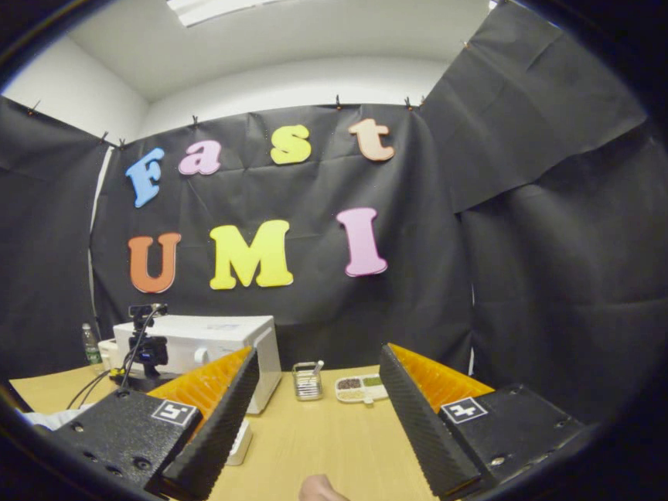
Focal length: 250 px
Operator: How far off is the boxy white microwave oven near (214, 346) from whoever took this picture (millimetres)?
Robot: 467
Operator: Check whether the distance from the camera to the divided white dish near (360, 387) exceeds 1000 millimeters. Answer yes or no.
Robot: No.
Operator: How far off is the spot at (373, 186) from whoever took this picture (millimetres)?
Robot: 1018
Operator: Which one's further back, the spot at (215, 202) or the spot at (512, 305)?
Robot: spot at (215, 202)
Operator: What's the depth to the spot at (171, 100) (millimetres)?
Robot: 1585
